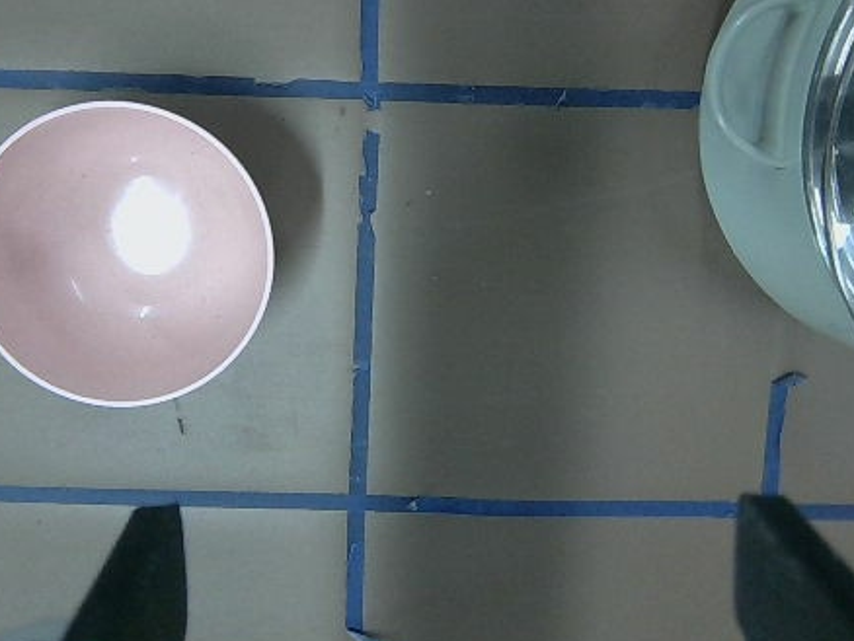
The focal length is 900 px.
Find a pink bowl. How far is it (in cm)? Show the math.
Pixel: (116, 246)
Opposite edges: (116, 102), (116, 406)
Span in pixels = 406 − 102 = 304 px
Real span ≈ 15.3 cm
Distance from the camera = focal length × real span / span in pixels = 900 × 15.3 / 304 = 45.3 cm
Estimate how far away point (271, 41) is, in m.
0.480
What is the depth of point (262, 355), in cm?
50.6
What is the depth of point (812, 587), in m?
0.119
